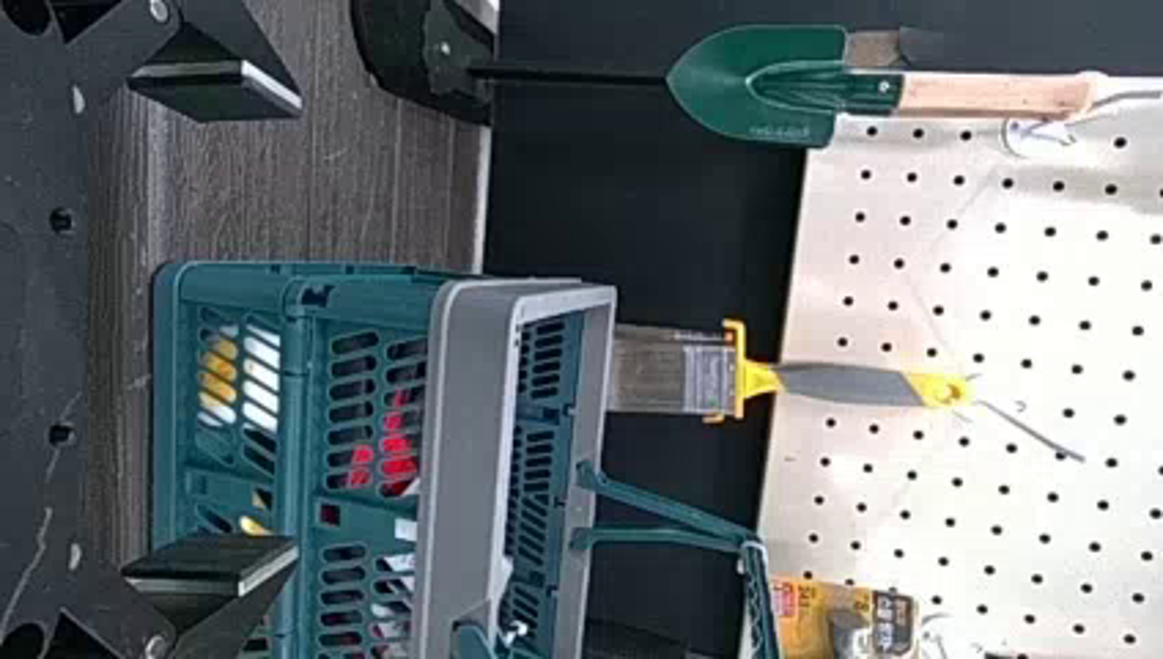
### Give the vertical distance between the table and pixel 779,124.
24.7 centimeters

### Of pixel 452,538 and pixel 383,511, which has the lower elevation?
Pixel 383,511

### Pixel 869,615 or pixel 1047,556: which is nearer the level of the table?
Pixel 869,615

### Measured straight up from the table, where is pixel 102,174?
0.0 centimeters

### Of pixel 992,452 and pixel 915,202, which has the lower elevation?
Pixel 915,202

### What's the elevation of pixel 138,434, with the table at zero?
0.0 centimeters

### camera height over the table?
22.6 centimeters

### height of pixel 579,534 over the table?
15.1 centimeters

